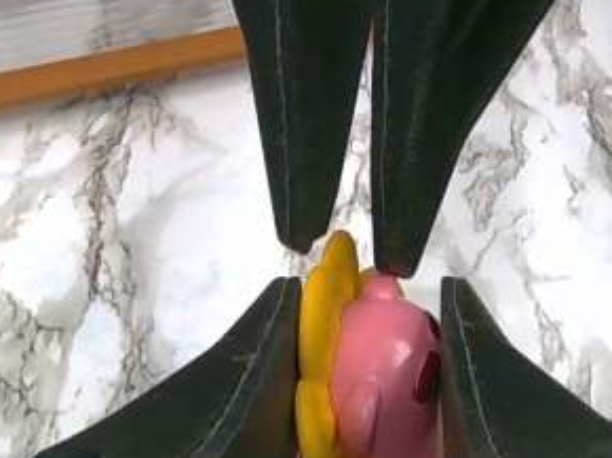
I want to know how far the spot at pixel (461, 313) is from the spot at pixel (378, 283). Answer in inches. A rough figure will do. 1
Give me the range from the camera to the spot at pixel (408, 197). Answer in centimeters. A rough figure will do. 14
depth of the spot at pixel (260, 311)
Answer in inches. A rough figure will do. 5
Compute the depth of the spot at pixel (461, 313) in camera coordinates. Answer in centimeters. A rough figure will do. 12
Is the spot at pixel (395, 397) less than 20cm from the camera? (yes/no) yes
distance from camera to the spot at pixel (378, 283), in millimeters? 144
